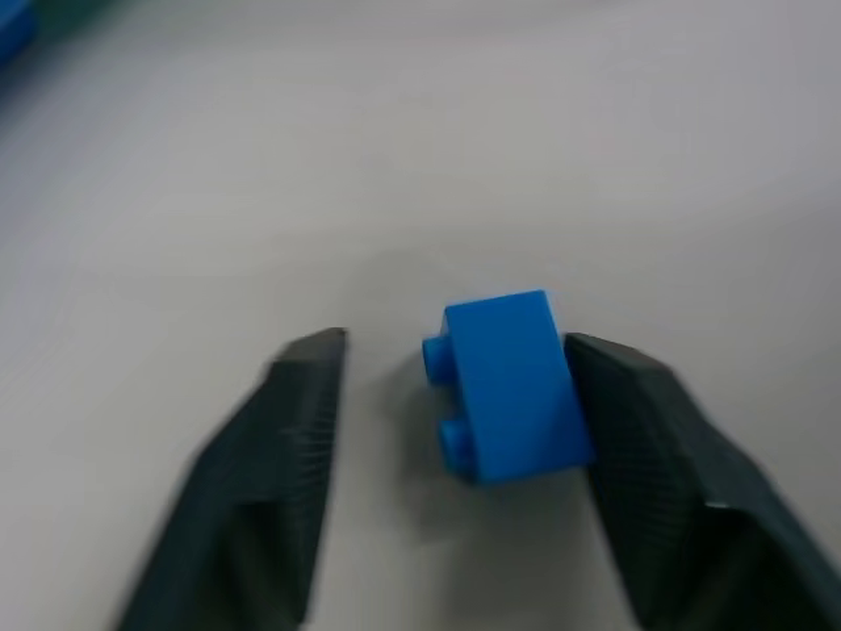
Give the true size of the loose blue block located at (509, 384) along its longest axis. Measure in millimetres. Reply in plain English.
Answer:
The true length of the loose blue block located at (509, 384), not its pixel size, is 31 millimetres.
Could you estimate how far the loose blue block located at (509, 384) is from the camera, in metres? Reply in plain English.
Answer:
The distance between the lens and the loose blue block located at (509, 384) is 0.088 metres.
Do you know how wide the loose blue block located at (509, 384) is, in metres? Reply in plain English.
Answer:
The loose blue block located at (509, 384) is roughly 0.020 metres across.
